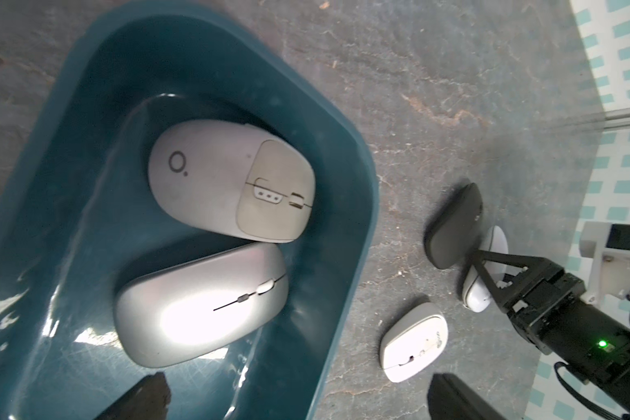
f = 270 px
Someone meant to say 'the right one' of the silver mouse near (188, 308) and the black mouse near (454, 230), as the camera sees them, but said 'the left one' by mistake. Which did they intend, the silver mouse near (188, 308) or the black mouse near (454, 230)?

the black mouse

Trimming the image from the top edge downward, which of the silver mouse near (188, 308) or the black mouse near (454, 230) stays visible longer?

the silver mouse

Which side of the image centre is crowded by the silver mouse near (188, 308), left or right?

left

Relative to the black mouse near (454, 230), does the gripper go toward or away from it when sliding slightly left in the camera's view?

away from

